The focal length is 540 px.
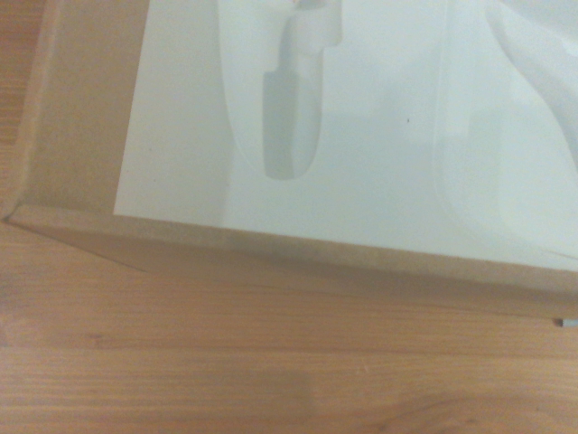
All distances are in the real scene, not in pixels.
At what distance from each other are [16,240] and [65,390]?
70 millimetres

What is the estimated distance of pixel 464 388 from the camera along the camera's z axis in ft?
0.763

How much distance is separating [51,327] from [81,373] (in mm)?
24

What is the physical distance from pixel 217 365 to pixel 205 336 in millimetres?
13

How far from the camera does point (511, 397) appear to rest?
0.232 meters

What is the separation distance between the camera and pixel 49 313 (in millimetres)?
239

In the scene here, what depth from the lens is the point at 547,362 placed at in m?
0.235

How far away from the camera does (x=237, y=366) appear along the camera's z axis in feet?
0.769

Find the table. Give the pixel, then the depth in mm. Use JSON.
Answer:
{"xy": [271, 362], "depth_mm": 235}

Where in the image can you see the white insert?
[361, 136]

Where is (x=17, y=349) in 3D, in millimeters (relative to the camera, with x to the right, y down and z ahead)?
(-115, 54, 236)

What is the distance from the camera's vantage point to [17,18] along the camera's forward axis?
0.269m

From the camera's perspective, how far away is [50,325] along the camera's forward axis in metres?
0.238

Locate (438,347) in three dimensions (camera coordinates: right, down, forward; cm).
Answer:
(6.5, 5.3, 23.6)

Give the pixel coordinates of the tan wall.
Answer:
(298, 249)

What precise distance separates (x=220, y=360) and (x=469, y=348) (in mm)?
106

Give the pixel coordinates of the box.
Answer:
[81,136]

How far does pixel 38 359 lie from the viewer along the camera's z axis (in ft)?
0.773
